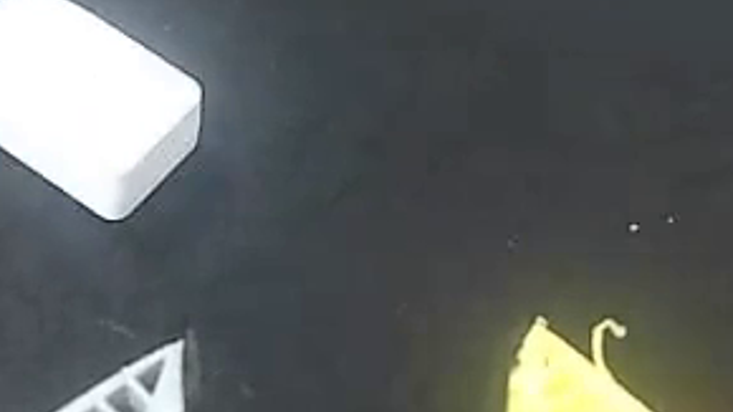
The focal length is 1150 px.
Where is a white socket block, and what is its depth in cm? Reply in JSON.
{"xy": [69, 92], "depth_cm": 22.7}
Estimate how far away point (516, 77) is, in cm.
27.4
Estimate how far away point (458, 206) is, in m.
0.251
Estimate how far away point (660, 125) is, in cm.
27.3
